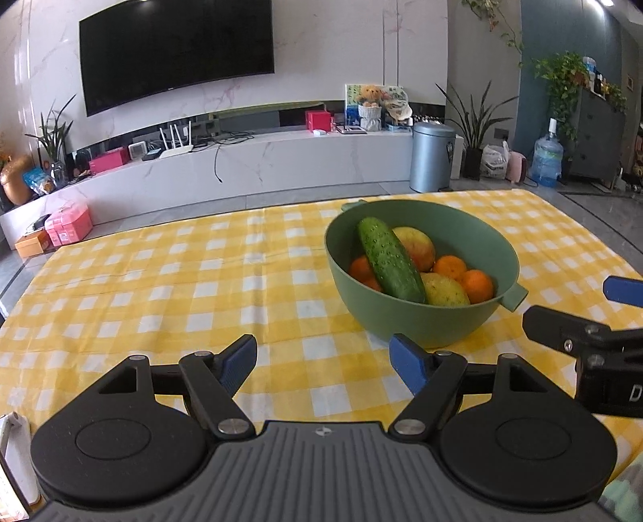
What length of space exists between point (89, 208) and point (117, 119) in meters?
0.59

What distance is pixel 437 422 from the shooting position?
63 mm

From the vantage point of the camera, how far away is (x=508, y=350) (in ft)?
0.85

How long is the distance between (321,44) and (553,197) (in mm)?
1972

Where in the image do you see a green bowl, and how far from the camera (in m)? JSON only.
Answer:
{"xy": [418, 321], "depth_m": 0.222}

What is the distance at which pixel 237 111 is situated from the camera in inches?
64.24

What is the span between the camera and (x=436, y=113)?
1831mm

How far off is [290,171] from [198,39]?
1.00 m

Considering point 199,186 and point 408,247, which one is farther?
point 199,186

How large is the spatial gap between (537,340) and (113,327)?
407 mm

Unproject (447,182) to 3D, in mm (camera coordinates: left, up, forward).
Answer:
(-739, 510, 1615)

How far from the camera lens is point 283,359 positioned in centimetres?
27.0

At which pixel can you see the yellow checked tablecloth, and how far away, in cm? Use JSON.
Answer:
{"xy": [181, 281], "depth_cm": 37.0}

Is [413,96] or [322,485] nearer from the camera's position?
[322,485]

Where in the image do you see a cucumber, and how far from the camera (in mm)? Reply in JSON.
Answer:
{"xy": [390, 261], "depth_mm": 258}

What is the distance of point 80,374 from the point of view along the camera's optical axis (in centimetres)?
23.4

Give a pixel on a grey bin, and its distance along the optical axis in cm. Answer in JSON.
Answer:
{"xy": [432, 156], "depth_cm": 151.4}

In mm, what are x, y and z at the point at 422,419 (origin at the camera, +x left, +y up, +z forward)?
(-24, -36, 63)

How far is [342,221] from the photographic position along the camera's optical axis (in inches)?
12.90

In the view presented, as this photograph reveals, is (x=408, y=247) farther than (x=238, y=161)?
No

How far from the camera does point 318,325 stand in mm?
304
